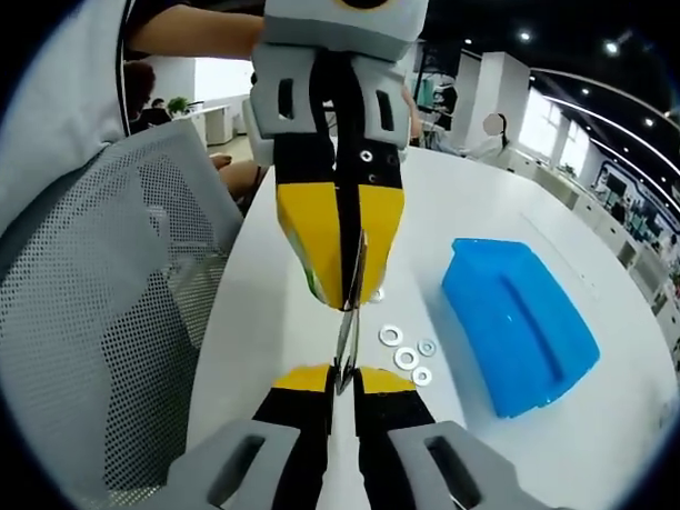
| point x=502, y=302 camera distance | 0.211 meters |
| point x=167, y=192 camera distance | 0.201 meters |
| point x=296, y=198 camera distance | 0.078 meters |
